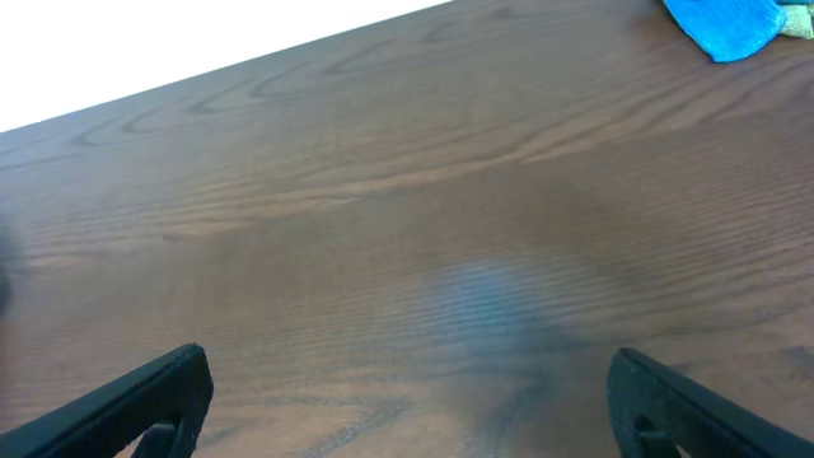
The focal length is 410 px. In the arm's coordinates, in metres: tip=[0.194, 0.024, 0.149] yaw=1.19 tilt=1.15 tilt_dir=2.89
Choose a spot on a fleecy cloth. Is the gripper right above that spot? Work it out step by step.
Fleecy cloth: at (730, 26)
Going straight down, the gripper lands: below the image
Gap right in the image: about 0.256 m
Gap up in the image: about 0.334 m
Image right, in the arm's axes = (cos(yaw), sin(yaw)) = (cos(1.19), sin(1.19)) = (0.372, 0.928)
Image up, in the arm's axes = (-sin(yaw), cos(yaw)) = (-0.928, 0.372)
Move = gap right * image right + gap up * image up = 0.256 * (0.372, 0.928) + 0.334 * (-0.928, 0.372) = (-0.215, 0.362) m
Target = tip + move = (0.194, 0.024) + (-0.215, 0.362) = (-0.021, 0.386) m
Distance to move = sqrt((-0.215)^2 + 0.362^2) = 0.421 m
Lined up (within 0.02 m)? 0.421 >= 0.02, so no
